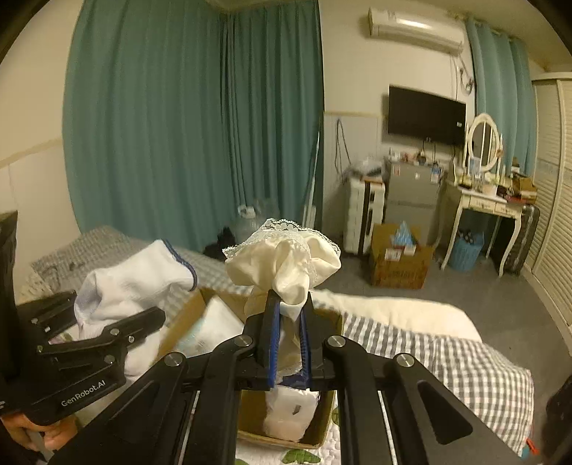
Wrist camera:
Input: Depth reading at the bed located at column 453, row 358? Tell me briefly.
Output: Around 0.25 m.
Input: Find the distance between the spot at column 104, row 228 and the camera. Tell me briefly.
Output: The depth is 0.78 m.
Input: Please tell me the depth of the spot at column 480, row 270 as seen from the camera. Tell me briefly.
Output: About 1.41 m from the camera.
